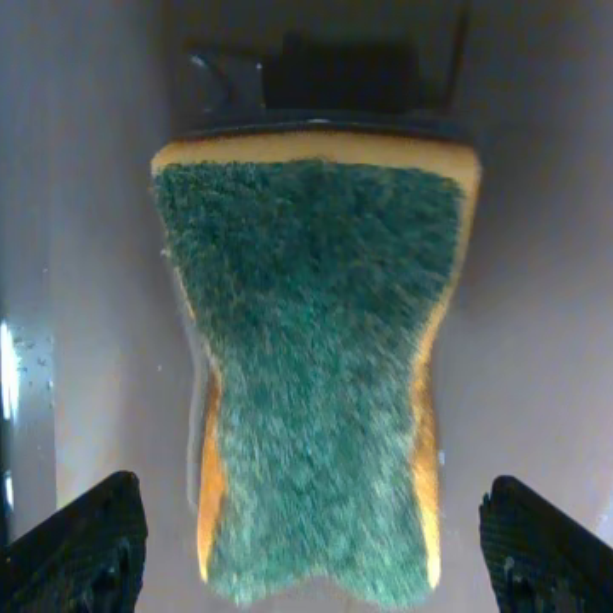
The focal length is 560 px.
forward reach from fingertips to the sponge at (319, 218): 15mm
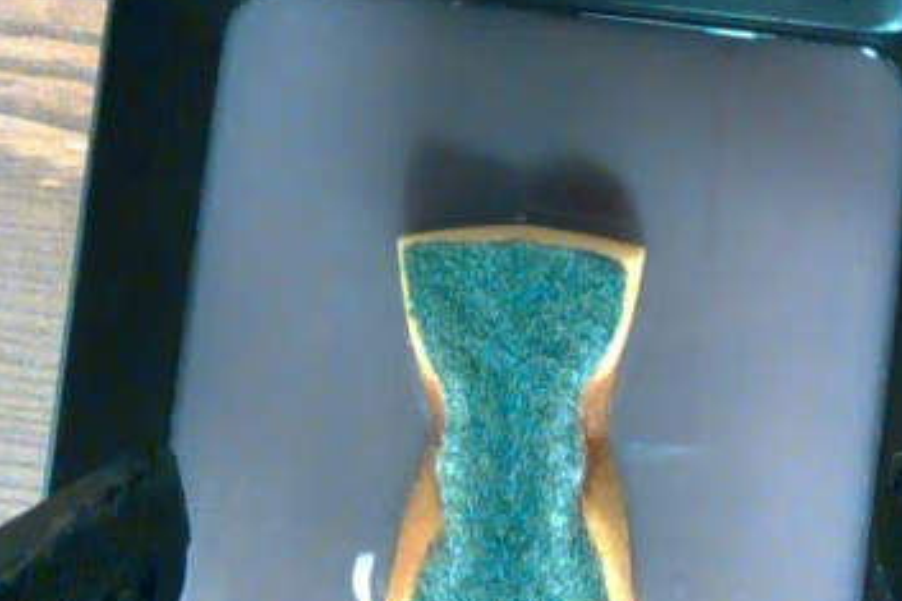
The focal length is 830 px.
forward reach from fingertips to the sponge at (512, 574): 48mm
